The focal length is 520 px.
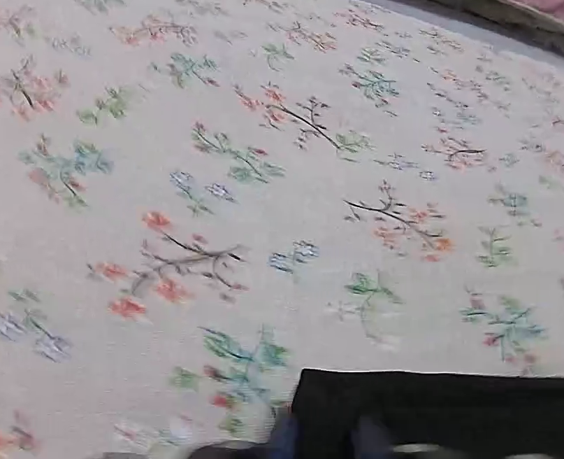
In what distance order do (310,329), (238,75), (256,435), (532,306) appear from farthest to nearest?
(238,75) → (532,306) → (310,329) → (256,435)

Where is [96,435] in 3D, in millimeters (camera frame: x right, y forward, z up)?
(-53, 131, -56)

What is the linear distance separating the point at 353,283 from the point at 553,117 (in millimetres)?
333

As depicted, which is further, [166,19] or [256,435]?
[166,19]

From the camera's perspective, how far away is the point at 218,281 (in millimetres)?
181

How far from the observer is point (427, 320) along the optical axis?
7.59 inches

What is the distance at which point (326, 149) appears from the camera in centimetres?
25.9

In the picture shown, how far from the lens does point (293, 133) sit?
0.859ft

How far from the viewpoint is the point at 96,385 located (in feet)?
0.464

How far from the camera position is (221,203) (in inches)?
8.29

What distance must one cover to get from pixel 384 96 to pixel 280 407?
23.1 centimetres

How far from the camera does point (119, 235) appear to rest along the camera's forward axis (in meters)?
0.184

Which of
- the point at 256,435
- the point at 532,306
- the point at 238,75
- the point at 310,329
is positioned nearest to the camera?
the point at 256,435

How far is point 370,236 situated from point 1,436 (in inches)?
6.37

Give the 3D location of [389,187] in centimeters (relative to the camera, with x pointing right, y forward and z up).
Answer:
(5.2, 25.0, 2.1)

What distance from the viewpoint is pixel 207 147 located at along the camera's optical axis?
23.5cm

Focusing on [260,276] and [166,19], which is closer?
[260,276]

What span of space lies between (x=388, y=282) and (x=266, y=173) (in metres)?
0.073

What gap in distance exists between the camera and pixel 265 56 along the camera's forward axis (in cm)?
31.7

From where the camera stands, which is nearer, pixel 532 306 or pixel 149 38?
pixel 532 306

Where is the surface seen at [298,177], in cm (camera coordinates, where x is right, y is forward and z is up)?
(0.7, 23.6, 2.4)

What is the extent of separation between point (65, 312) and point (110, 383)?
30 mm

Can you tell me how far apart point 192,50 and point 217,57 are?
0.016 metres
